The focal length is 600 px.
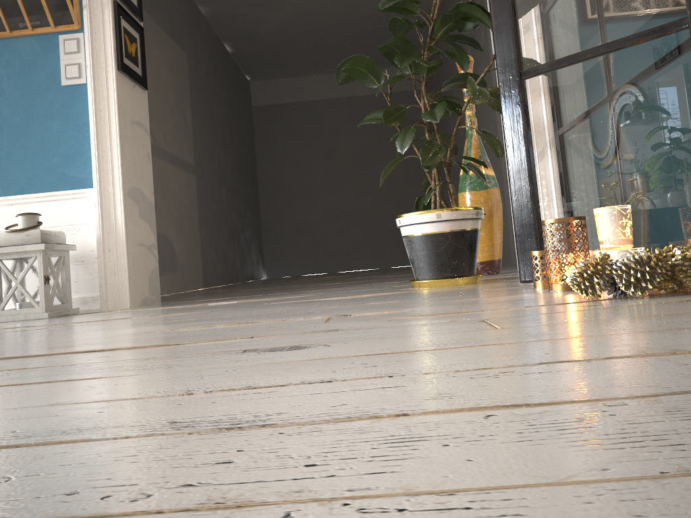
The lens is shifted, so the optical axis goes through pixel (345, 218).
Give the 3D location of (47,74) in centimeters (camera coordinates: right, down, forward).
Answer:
(-149, -72, 299)

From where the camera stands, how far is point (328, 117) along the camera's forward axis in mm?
9016

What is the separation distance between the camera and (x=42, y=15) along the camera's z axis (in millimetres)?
3001

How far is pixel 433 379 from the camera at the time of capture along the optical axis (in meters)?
0.59

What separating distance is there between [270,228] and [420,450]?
8636 millimetres

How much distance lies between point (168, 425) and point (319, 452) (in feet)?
0.56

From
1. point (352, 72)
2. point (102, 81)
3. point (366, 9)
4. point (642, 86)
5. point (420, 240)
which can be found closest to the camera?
point (642, 86)

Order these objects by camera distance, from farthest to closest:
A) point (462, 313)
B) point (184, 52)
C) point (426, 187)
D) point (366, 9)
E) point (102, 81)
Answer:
point (366, 9) > point (184, 52) > point (102, 81) > point (426, 187) > point (462, 313)

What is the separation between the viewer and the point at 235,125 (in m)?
7.74

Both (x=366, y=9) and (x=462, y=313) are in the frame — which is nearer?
(x=462, y=313)

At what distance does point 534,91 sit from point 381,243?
704 cm

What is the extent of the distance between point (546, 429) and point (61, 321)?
2138 millimetres

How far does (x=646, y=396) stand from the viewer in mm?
460

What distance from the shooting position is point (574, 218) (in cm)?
151

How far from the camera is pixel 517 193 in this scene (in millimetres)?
1882

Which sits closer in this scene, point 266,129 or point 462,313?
point 462,313

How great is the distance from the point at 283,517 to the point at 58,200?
2.99 m

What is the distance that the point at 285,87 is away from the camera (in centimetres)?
908

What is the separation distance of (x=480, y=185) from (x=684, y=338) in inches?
89.6

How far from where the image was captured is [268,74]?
8.83 m

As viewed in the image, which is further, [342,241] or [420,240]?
[342,241]

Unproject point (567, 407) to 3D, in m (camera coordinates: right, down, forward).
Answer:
(0.17, 0.14, 0.45)

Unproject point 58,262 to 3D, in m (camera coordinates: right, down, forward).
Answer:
(-1.32, 0.20, 2.74)
